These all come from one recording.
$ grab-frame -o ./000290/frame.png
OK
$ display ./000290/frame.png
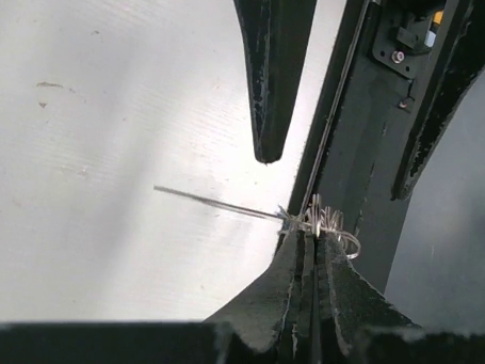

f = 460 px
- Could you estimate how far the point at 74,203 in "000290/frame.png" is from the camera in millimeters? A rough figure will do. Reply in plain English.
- It's 402 mm away.
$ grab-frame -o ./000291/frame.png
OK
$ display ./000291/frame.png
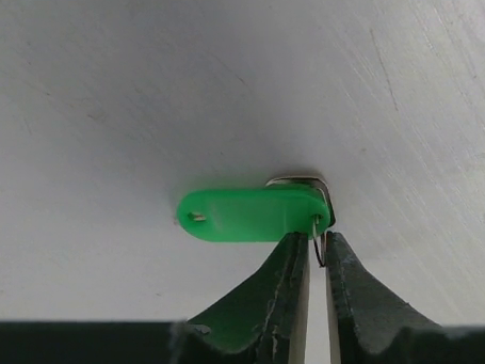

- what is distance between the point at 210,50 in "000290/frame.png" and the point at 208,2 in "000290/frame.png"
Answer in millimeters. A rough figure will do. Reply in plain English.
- Estimated: 43 mm.
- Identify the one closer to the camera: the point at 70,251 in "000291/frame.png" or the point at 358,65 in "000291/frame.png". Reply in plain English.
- It looks like the point at 358,65 in "000291/frame.png" is nearer.
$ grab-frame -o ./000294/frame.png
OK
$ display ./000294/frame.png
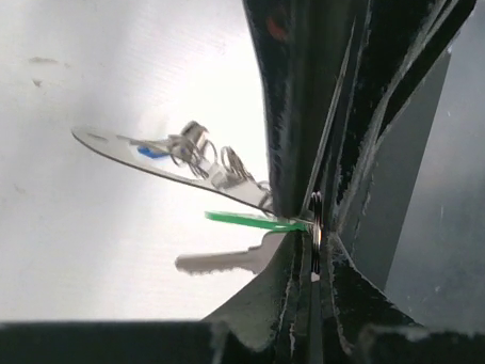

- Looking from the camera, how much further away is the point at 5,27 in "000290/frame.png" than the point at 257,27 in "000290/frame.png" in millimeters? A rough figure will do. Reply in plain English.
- It's 269 mm deeper.
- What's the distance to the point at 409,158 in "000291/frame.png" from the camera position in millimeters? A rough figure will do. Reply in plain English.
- Roughly 128 mm.
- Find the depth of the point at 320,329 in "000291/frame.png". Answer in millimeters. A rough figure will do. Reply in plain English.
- Depth: 198 mm.
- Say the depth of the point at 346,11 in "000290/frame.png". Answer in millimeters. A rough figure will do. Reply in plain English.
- Estimated at 488 mm.
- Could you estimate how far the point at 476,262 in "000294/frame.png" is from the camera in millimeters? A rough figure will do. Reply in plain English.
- 594 mm, roughly.
